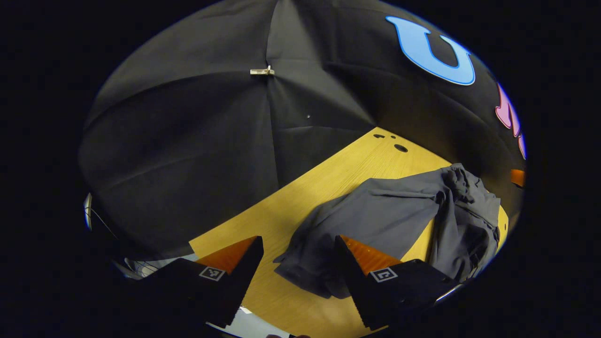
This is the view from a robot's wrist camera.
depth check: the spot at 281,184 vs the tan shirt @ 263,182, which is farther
Not in view

